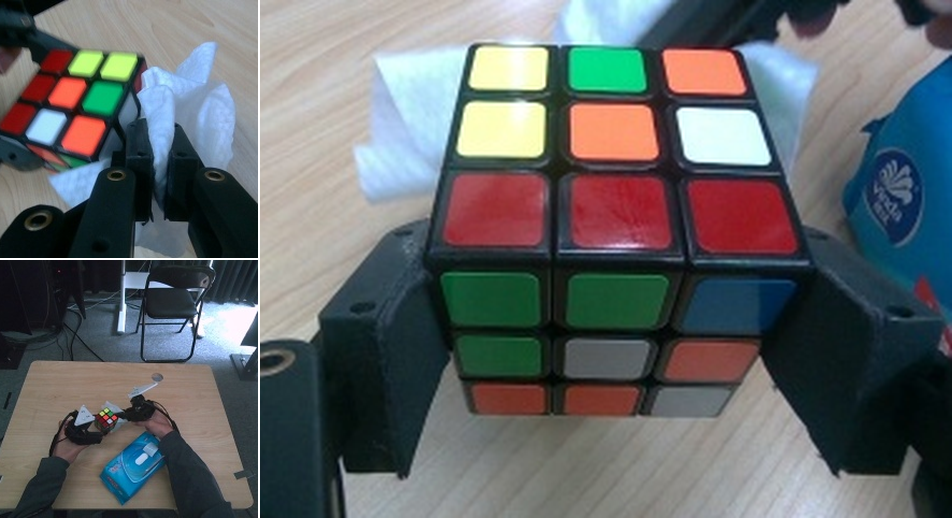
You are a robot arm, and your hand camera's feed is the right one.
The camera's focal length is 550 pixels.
Prompt: is the cube at x=612, y=229 over 0.91 inches wide
(yes/no)
Response: Yes.

Prompt: Distance of the white tissue at x=398, y=116 from the lens? Tell me briefly.
Response: Maybe 5.5 inches.

